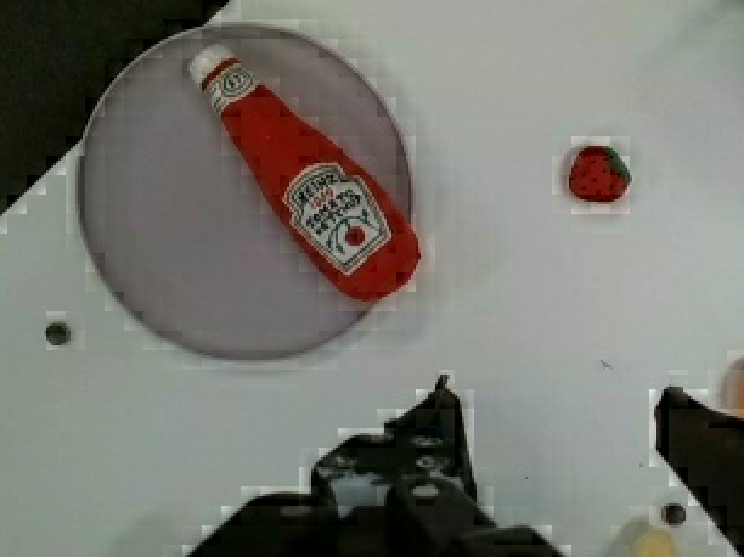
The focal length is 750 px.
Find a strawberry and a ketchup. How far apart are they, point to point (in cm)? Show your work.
Strawberry: at (599, 173), depth ≈ 55.7 cm
Ketchup: at (305, 183), depth ≈ 47.3 cm
Offset across the image ≈ 20.7 cm
Depth offset = 55.7 - 47.3 = 8.4 cm
Distance = sqrt(offset across the image^2 + depth offset^2) = sqrt(20.7^2 + 8.4^2) = 22.3 cm
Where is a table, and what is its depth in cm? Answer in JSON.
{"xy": [523, 280], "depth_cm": 56.0}
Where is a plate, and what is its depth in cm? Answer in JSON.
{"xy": [156, 256], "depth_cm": 53.0}
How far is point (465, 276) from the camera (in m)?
0.557
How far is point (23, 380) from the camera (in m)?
0.538
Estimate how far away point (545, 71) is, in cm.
55.9
